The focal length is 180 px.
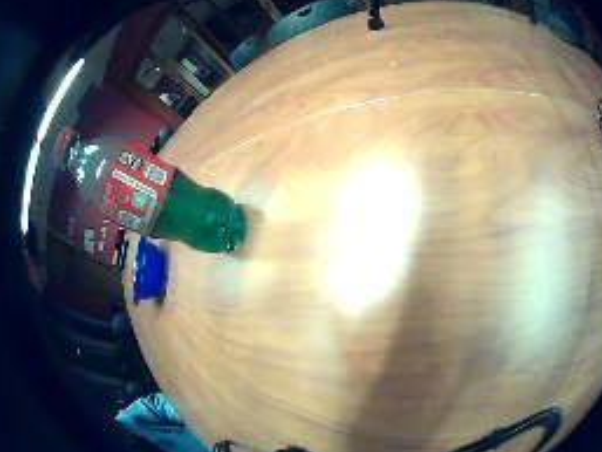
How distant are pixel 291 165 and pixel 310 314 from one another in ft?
0.478

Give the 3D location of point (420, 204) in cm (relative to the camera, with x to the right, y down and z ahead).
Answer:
(7.8, -1.3, 9.9)

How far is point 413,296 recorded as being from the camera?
87mm

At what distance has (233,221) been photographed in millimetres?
182

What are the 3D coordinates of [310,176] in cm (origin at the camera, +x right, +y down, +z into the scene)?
(0.8, -4.6, 16.4)

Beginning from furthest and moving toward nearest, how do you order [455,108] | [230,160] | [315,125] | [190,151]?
[190,151], [230,160], [315,125], [455,108]

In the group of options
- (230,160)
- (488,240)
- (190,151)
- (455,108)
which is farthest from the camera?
(190,151)

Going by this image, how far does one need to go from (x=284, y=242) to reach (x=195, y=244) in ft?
0.300

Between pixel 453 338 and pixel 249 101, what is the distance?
51.3 centimetres

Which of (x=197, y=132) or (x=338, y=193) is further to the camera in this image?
(x=197, y=132)

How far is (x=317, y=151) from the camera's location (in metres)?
0.170

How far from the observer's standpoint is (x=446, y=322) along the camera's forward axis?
0.071 metres

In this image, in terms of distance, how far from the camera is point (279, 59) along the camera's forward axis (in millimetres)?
412

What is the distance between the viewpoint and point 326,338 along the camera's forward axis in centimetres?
11.0

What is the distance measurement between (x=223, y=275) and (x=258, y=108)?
0.305m

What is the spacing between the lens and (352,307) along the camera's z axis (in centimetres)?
10.7

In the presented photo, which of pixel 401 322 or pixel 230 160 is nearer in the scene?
pixel 401 322

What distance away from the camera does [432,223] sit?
91 millimetres

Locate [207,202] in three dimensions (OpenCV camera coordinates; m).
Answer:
(-0.089, -0.021, 0.159)

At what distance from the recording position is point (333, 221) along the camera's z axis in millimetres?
134

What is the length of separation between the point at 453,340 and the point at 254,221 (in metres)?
0.197

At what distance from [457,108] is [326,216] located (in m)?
0.151

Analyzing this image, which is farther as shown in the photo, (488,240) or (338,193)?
(338,193)
